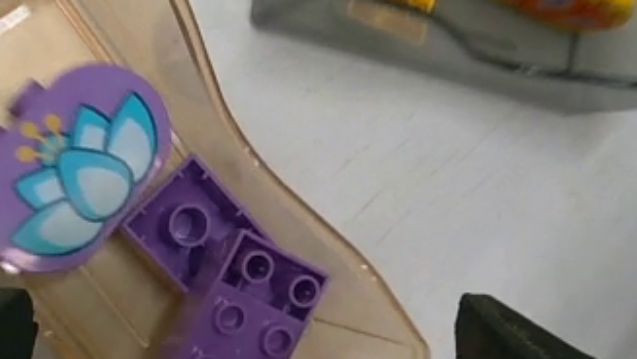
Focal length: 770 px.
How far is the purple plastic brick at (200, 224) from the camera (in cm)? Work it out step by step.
Real size ~ 3.1 cm
Edges: (159, 265), (230, 196)
Apparent size = sqrt((230 - 159)**2 + (265 - 196)**2) = 99 px
Depth = focal length * real size / apparent size = 770 * 3.1 / 99 = 24.1 cm
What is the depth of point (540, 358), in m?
0.11
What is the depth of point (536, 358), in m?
0.11
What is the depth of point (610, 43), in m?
0.31
